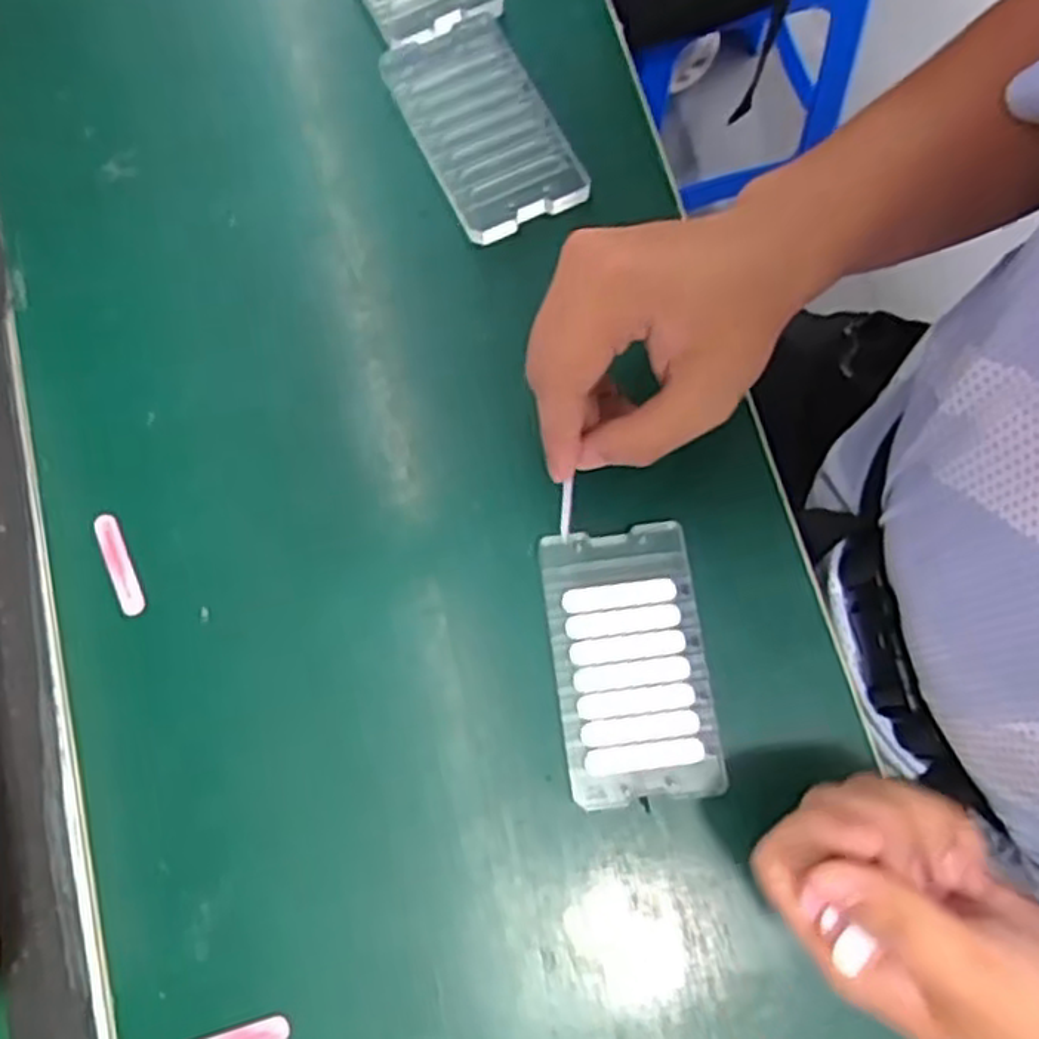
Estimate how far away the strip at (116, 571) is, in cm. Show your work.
Endpoints: (101, 514), (137, 616)
True span ≈ 5.2 cm
Span in the image = √((137 - 101)² + (616 - 514)²) = 108 px
Focal length ≈ 910 px
Depth = focal length · true span / span in the image = 910 · 5.2 / 108 = 43.8 cm
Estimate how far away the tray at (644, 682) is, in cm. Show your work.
Endpoints: (579, 533), (619, 808)
True span ≈ 12.6 cm
Span in the image = √((619 - 579)² + (808 - 533)²) = 278 px
Depth = focal length · true span / span in the image = 910 · 12.6 / 278 = 41.2 cm
